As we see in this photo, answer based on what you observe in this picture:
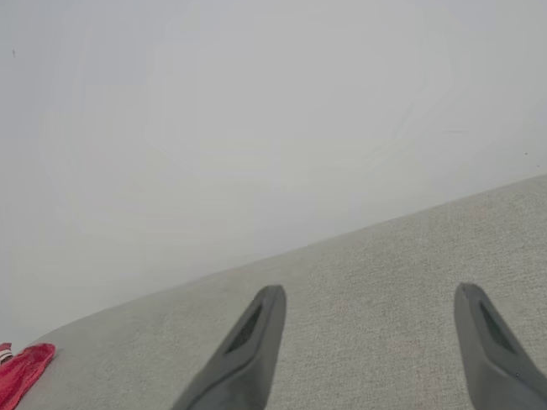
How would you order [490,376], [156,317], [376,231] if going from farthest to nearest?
[156,317]
[376,231]
[490,376]

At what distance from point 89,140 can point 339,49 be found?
0.38m

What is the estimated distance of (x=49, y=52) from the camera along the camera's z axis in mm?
621

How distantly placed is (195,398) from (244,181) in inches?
22.35

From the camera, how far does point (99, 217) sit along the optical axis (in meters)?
0.73

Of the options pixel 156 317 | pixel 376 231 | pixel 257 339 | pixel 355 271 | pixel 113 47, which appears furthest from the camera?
pixel 113 47

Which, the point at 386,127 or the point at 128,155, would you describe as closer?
the point at 386,127

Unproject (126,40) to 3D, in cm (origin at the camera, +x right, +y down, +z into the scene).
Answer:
(-18.2, -20.9, 58.9)

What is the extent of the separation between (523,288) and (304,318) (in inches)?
7.06

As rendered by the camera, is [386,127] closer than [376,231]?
No

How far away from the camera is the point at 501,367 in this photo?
7.1 centimetres

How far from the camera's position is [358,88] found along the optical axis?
542mm

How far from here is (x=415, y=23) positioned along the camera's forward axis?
0.49m

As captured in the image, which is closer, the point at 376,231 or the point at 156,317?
the point at 376,231

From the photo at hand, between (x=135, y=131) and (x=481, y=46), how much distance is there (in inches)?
18.87

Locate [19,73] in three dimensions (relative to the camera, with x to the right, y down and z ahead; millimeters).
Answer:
(-336, -177, 646)

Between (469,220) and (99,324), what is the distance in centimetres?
49.1

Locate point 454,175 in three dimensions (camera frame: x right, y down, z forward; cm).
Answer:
(25.5, -4.3, 55.8)

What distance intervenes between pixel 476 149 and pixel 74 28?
54.8 cm

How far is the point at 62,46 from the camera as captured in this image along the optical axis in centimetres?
61.4

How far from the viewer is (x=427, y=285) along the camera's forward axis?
0.32 meters

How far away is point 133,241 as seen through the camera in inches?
29.05

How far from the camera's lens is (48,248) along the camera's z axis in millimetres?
788
